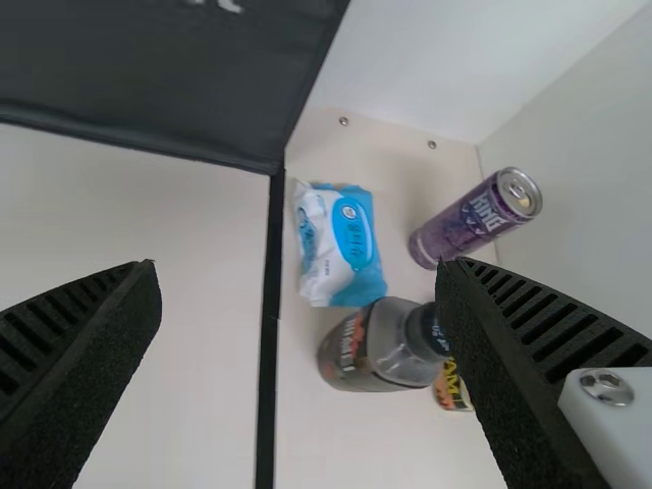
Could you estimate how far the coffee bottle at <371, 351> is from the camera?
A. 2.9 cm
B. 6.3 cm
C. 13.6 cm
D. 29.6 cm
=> D
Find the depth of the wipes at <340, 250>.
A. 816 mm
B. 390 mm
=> B
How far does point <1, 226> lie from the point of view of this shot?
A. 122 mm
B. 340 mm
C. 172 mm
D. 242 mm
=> B
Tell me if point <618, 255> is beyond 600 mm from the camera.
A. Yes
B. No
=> B
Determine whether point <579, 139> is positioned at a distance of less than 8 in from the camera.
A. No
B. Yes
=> A
